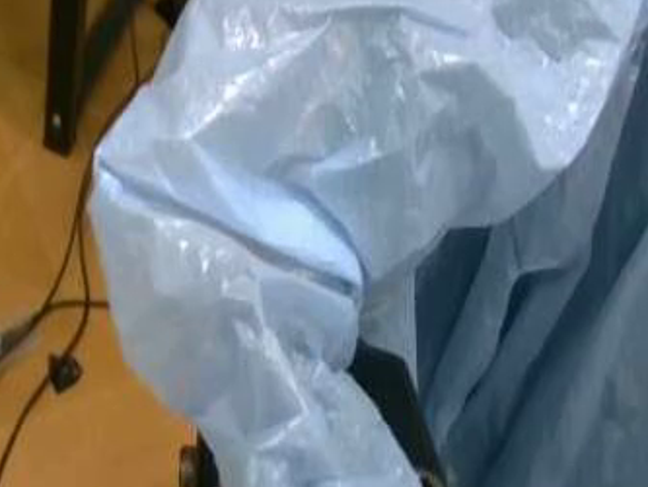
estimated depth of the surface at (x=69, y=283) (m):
1.008
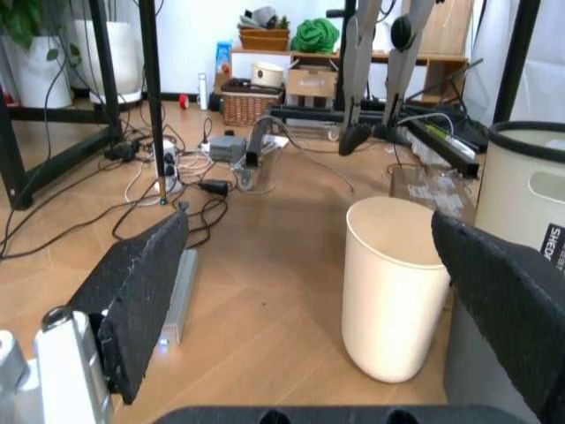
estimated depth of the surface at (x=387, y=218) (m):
0.668
